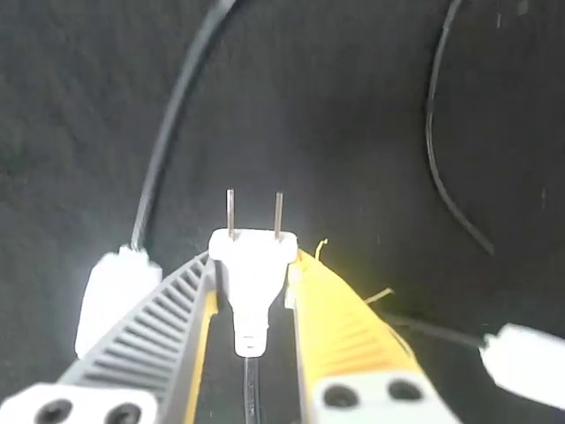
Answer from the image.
Question: farther from camera: pixel [303, 212] or the white two-prong plug seen at [252, 264]?
Answer: Pixel [303, 212]

Question: How long would a straight line from pixel [508, 127] to the white two-prong plug seen at [252, 264] be (inches)? Roughly is fine.
Answer: 5 inches

Question: Can you tell how far pixel [425, 76] is from the camera (inches)? Roughly is fine.
Answer: 6 inches

Question: Camera distance of pixel [535, 135] (inches)? Roughly is fine.
Answer: 7 inches

Question: Let me know the depth of pixel [407, 240]. Report lengths in inches. Roughly is fine.
Answer: 7 inches

Question: Tell me the distance from the viewpoint to pixel [508, 127]. Report lengths in inches. Roughly is fine.
Answer: 7 inches

Question: What is the Euclidean distance between pixel [535, 135] and pixel [305, 108] (inches)? Roughly is fine.
Answer: 4 inches

